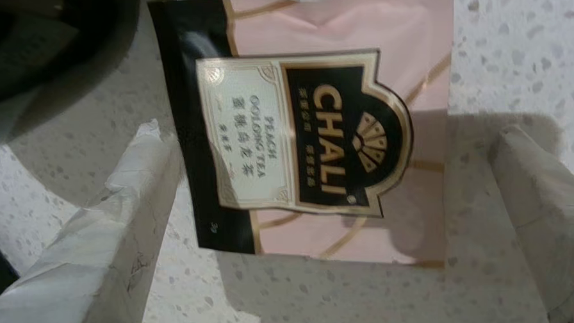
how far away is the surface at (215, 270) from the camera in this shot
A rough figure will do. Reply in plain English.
From the lens, the surface at (215, 270) is about 16 centimetres away.
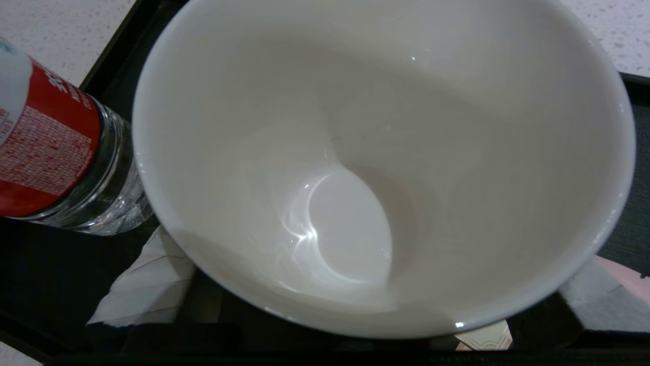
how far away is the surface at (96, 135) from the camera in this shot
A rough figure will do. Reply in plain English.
From the lens, the surface at (96, 135) is about 14 centimetres away.
